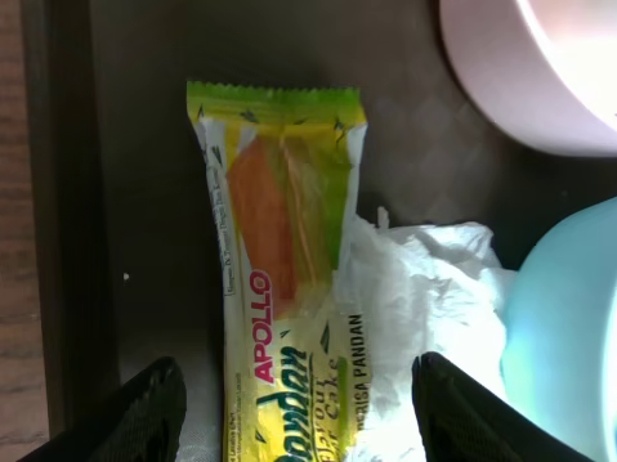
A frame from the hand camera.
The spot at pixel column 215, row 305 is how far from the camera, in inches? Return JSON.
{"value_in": 5}
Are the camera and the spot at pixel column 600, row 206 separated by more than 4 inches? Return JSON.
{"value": true}
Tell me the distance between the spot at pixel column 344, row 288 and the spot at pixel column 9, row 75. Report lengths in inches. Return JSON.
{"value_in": 4}
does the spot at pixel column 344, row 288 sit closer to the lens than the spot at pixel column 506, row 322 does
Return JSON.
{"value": true}
